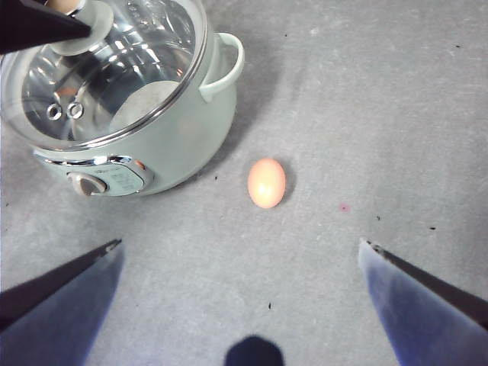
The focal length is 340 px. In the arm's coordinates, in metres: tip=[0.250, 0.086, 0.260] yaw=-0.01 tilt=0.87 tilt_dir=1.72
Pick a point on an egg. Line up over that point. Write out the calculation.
Egg: at (266, 184)
Spot straight below the gripper: (292, 318)
Gap right in the picture ≈ -0.018 m
Gap up in the picture ≈ 0.131 m
Picture right, in the arm's axes = (cos(yaw), sin(yaw)) = (cos(-0.01), sin(-0.01)) = (1.000, -0.010)
Picture up, in the arm's axes = (-sin(yaw), cos(yaw)) = (0.010, 1.000)
Move = gap right × picture right + gap up × picture up = -0.018 × (1.000, -0.010) + 0.131 × (0.010, 1.000) = (-0.017, 0.131) m
Goal = tip + move = (0.250, 0.086) + (-0.017, 0.131) = (0.233, 0.217) m
Distance to move = √((-0.017)² + 0.131²) = 0.132 m
Lined up before the move (within 0.02 m)? 0.132 ≥ 0.02, so no
